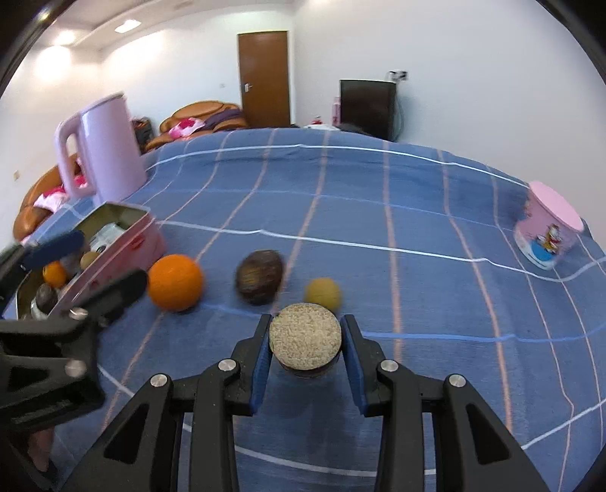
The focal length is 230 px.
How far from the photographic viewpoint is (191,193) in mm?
315

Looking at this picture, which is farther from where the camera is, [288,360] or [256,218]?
[256,218]

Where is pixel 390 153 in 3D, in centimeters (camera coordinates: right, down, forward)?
(12.0, -15.1, 28.9)

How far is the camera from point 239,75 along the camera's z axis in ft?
9.589

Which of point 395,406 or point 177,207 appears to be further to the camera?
point 177,207

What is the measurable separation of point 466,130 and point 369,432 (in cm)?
131.7

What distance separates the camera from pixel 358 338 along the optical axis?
9.4 cm

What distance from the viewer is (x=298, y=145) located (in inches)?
12.51

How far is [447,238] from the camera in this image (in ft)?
0.729

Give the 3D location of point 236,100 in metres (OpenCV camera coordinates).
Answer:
(-1.192, -2.760, 3.193)

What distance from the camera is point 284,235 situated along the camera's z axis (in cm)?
22.9

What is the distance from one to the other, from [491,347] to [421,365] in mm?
65

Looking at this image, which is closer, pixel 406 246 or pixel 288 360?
pixel 288 360

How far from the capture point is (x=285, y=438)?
0.326 feet

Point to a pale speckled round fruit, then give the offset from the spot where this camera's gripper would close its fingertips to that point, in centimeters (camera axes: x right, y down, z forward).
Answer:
(305,336), offset (-0.1, -0.3, -3.0)

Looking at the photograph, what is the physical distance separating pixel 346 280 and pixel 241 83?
14.168 ft

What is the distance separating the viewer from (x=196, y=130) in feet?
8.712

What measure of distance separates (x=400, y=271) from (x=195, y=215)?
241mm
